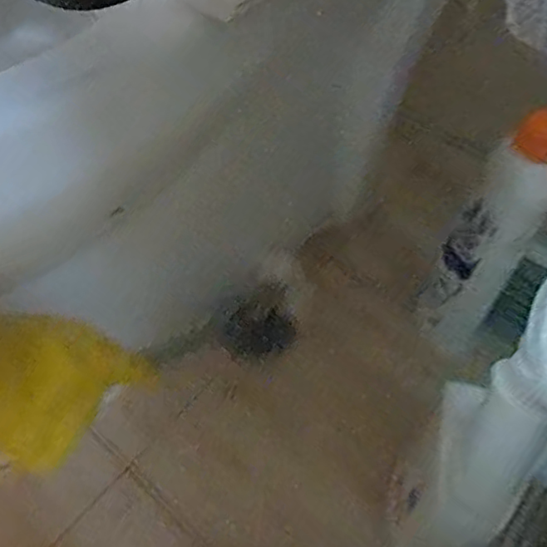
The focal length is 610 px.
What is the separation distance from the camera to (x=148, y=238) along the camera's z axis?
642 millimetres

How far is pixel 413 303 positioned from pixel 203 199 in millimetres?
231

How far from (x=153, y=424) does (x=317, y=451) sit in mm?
147

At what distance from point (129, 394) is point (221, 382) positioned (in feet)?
0.291

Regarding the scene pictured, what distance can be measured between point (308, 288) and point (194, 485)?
0.716 ft

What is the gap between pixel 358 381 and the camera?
618mm

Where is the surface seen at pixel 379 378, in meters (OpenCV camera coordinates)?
(0.089, 0.091, 0.618)

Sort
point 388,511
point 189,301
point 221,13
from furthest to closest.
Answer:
point 189,301 > point 388,511 > point 221,13

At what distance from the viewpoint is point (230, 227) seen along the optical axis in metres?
0.659

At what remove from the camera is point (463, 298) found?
2.003 ft

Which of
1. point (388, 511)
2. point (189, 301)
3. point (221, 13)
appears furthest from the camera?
point (189, 301)

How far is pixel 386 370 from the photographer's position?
62.0cm

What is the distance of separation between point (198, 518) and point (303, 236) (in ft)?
0.935

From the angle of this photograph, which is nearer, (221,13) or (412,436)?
(221,13)

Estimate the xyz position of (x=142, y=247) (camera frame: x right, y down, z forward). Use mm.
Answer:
(-141, -29, 636)

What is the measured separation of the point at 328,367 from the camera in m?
0.624

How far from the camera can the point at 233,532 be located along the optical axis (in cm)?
53.4

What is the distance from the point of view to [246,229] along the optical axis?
66.0 centimetres

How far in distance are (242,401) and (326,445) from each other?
80mm

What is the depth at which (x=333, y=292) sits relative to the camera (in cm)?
64.6

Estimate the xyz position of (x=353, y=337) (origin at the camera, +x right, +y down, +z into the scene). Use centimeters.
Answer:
(7.0, 5.5, 63.3)
